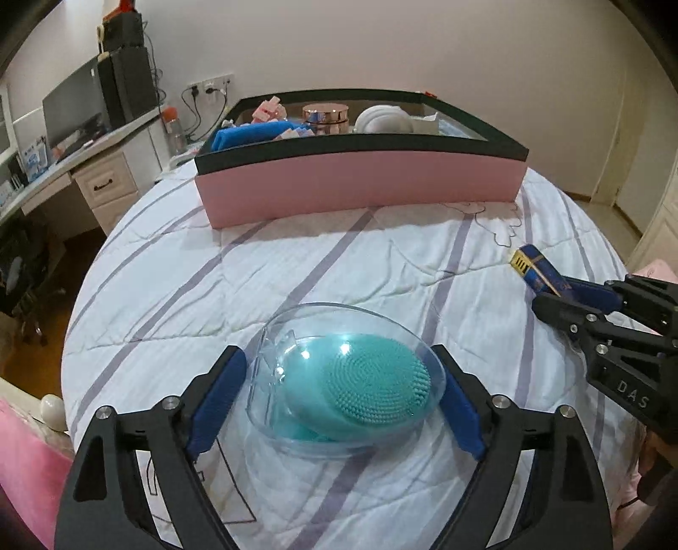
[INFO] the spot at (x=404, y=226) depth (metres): 0.173
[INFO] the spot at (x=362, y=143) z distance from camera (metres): 0.153
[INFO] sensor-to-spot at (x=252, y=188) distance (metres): 0.162
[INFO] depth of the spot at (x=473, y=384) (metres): 0.077
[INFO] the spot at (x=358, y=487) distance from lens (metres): 0.073
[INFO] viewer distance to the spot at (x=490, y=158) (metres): 0.168
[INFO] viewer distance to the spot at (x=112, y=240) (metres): 0.174
